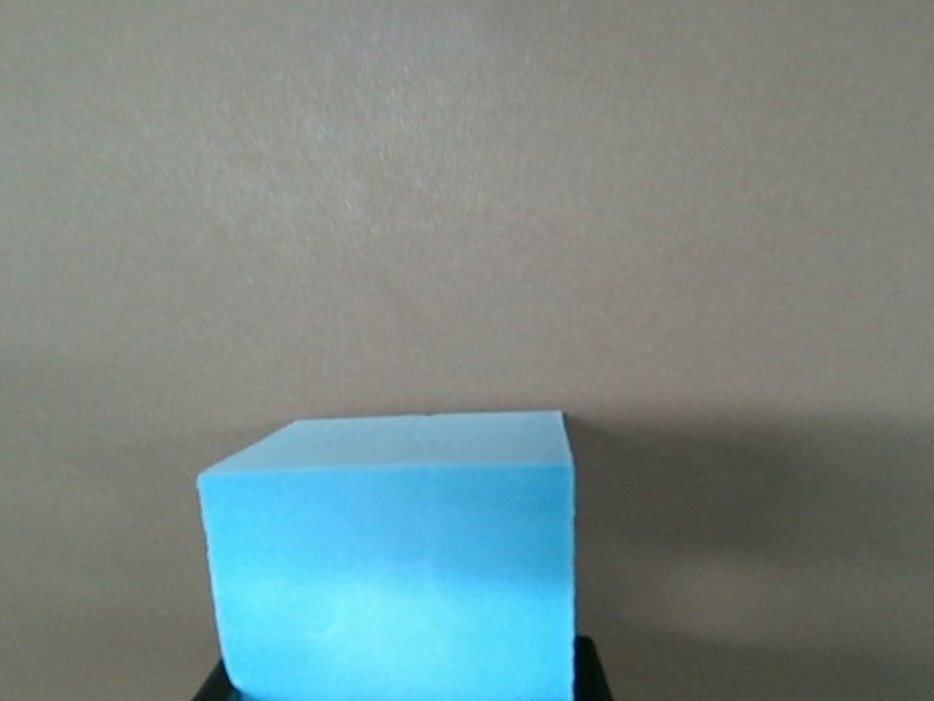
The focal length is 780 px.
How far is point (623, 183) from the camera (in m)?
0.173
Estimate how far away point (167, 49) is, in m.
0.180
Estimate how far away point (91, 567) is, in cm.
19.5
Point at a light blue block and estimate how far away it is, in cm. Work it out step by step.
Position in the image: (392, 553)
Edge pixels: (217, 613), (573, 613)
Size in pixels = 573 - 217 = 356 px
True size ≈ 5.8 cm
Depth = focal length × true size / size in pixels = 780 × 5.8 / 356 = 12.7 cm
